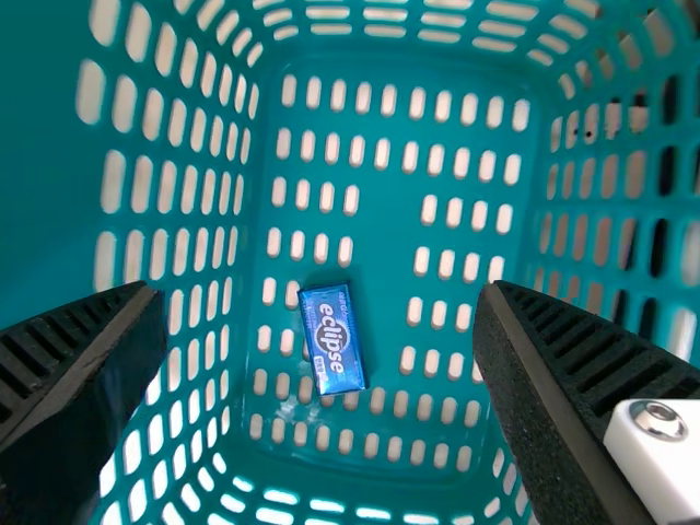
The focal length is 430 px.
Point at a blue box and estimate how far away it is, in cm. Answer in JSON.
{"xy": [326, 305], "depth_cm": 29.7}
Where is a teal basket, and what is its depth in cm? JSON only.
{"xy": [232, 153], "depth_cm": 26.6}
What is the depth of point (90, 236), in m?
0.168
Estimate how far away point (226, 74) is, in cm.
24.7
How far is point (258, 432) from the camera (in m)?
0.337
